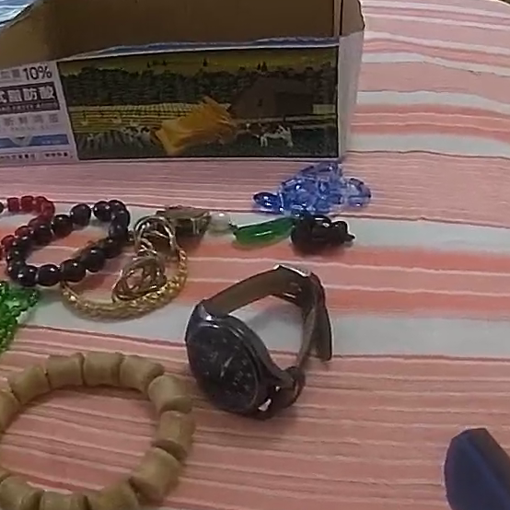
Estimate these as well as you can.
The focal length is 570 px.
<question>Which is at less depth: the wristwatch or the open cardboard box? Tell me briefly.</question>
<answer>Closer: the wristwatch</answer>
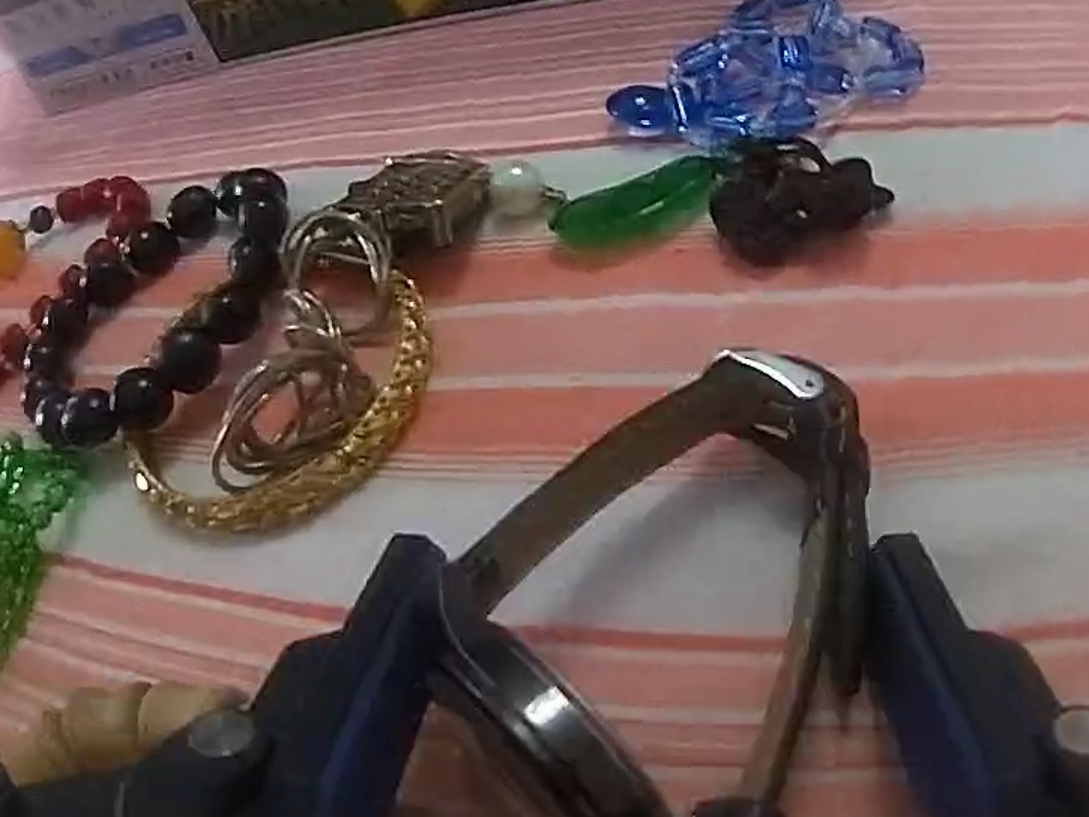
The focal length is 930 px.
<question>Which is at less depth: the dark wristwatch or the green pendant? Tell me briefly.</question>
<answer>Closer: the dark wristwatch</answer>
